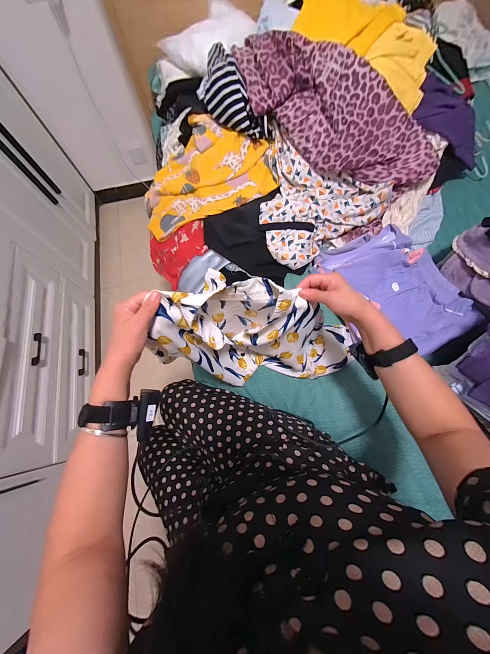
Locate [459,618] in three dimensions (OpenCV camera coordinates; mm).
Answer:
(129, 175, 141)

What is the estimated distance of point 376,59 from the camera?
578mm

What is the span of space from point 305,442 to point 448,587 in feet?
0.994

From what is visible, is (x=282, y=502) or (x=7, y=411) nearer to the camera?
(x=282, y=502)

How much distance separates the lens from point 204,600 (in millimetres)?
181

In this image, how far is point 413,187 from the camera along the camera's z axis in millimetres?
669

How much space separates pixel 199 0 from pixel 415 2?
0.740 metres

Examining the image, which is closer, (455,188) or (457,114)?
(457,114)

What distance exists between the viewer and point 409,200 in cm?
67.5

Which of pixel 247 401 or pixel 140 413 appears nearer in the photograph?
pixel 140 413

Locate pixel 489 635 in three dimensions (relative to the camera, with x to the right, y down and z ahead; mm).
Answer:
(138, 173, 132)

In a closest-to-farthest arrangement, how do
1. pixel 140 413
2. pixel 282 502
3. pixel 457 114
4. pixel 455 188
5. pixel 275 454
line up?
pixel 282 502 → pixel 140 413 → pixel 275 454 → pixel 457 114 → pixel 455 188

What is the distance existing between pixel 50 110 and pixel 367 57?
1.512 metres

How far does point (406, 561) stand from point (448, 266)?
60.0cm

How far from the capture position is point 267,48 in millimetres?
616

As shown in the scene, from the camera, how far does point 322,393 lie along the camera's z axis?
56.7 cm

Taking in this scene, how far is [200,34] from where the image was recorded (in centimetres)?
80.2

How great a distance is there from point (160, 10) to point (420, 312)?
4.536ft

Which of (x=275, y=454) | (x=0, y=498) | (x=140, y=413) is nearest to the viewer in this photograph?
(x=140, y=413)

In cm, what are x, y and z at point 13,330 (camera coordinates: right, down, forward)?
(-72.6, 1.1, 73.6)

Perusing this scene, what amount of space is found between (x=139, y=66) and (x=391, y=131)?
1.046 m

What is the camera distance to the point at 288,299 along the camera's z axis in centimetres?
39.6

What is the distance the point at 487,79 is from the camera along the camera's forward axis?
89.5cm
